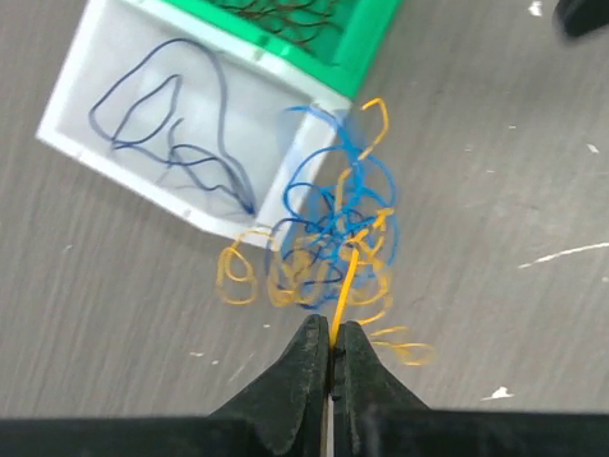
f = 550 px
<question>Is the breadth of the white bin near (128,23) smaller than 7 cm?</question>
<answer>No.</answer>
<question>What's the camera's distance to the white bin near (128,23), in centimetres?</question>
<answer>38.4 cm.</answer>
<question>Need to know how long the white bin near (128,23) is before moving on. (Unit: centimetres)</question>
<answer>17.2 cm.</answer>
